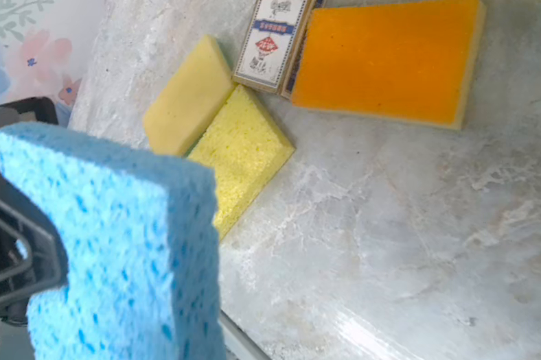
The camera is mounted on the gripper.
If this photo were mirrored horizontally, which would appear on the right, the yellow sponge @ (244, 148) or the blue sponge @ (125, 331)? the blue sponge
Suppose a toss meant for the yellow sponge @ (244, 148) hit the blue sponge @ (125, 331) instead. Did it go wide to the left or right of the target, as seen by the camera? left
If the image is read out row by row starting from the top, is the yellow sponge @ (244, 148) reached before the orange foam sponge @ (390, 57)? no
